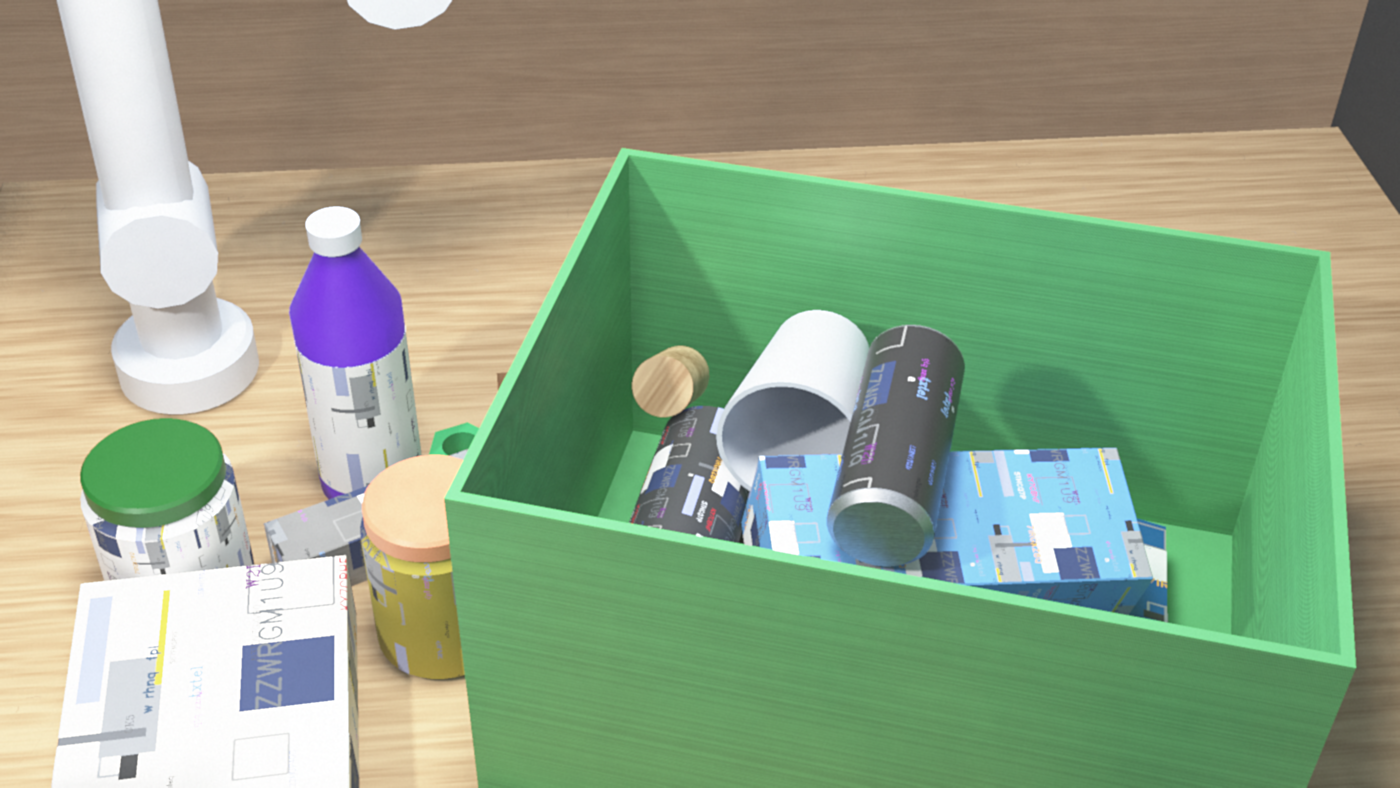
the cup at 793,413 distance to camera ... 997 mm
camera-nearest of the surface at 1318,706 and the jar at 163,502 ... the surface at 1318,706
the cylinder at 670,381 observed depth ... 969 mm
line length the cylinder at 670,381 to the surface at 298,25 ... 2091 mm
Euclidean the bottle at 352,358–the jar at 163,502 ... 134 mm
